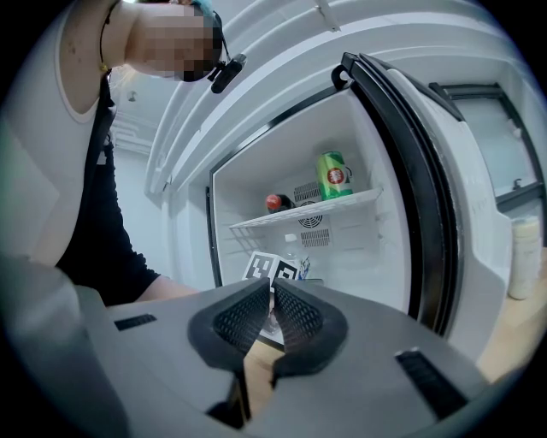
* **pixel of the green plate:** Not in the image
